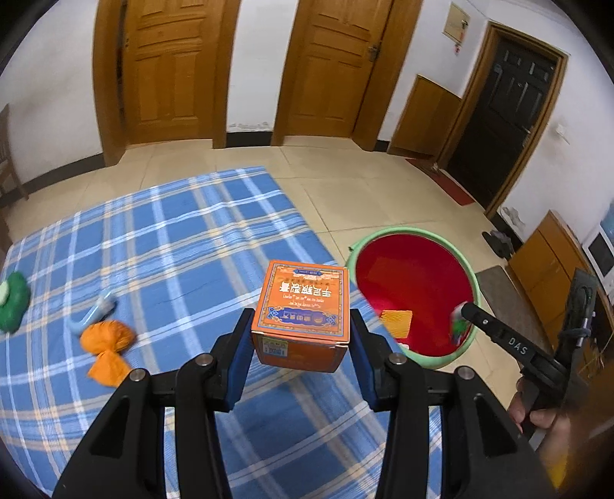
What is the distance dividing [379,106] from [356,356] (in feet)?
7.21

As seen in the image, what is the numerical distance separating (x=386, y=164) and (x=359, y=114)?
57.3 centimetres

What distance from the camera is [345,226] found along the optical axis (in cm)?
121.9

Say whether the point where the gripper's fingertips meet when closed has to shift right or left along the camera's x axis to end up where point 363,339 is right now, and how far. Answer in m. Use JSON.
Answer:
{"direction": "right", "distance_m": 0.025}

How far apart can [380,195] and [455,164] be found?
1541mm

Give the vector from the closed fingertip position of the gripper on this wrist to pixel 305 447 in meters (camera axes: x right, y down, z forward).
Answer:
(0.001, 0.125, 0.016)

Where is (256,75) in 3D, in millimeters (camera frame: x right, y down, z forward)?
(-315, -1193, 1215)

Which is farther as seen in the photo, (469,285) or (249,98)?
(249,98)

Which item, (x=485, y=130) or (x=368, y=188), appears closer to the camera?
(x=368, y=188)

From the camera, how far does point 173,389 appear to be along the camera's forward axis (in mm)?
63

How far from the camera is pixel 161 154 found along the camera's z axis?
4.612 ft

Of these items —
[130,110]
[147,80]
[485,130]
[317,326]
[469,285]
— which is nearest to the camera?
[317,326]

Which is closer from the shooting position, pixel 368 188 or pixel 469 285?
pixel 469 285

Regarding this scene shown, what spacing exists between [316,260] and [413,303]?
1.075 feet

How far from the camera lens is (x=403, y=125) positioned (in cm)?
188.1

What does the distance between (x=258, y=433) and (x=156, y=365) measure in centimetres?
10.8

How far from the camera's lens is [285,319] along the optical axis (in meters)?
0.10

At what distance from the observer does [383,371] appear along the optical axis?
7.2 cm

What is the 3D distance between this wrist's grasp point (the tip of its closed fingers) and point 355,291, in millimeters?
143

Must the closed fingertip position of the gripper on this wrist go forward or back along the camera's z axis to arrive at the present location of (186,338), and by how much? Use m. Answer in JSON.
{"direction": "forward", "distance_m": 0.060}

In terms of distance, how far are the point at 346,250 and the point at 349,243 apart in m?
0.05

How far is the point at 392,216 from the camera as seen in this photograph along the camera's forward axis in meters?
1.38

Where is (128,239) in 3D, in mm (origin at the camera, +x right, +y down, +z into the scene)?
(-231, -19, 247)

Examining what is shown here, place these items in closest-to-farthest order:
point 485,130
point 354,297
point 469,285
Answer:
point 354,297
point 469,285
point 485,130

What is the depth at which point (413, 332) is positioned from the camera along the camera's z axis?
0.48 metres

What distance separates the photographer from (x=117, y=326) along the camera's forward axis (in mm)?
158

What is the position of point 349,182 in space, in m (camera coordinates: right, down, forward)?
(0.304, -0.485, 1.534)
